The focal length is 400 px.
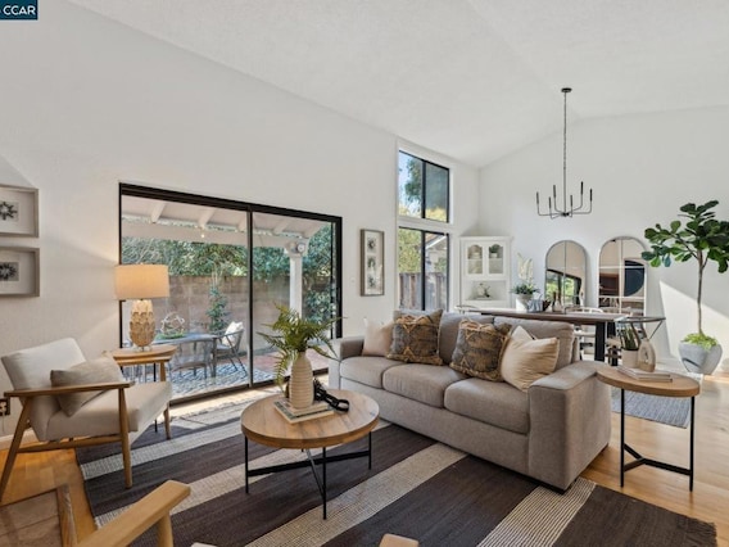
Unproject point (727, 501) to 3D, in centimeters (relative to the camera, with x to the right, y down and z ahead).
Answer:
(202, 127, 219)

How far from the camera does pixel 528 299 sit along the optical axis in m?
5.33

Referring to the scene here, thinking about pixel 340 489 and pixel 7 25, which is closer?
pixel 340 489

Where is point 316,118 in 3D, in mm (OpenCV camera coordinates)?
(-589, -1900, 4881)

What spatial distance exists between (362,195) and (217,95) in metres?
2.21

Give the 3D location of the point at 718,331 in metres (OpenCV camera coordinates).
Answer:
(4.76, 0.79, 5.29)

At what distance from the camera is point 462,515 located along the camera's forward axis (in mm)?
2071

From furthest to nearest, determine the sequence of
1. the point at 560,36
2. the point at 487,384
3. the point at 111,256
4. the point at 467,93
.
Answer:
1. the point at 467,93
2. the point at 560,36
3. the point at 111,256
4. the point at 487,384

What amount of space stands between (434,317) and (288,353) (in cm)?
164

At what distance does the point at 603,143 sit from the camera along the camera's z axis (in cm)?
626

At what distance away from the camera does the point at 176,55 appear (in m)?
3.70

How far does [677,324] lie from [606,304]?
898 millimetres

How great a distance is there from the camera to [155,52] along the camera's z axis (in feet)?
11.7

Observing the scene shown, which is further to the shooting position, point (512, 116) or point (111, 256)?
point (512, 116)

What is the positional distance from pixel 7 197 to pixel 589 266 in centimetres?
711

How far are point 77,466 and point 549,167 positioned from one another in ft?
24.0

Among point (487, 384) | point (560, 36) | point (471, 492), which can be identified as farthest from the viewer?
point (560, 36)

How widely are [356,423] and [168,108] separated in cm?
327

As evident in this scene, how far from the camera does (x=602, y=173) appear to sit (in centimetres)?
629

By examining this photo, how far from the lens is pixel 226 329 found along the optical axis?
4218 millimetres

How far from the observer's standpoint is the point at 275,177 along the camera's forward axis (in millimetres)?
4479

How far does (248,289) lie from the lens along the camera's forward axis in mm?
4326

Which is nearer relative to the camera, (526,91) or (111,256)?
(111,256)
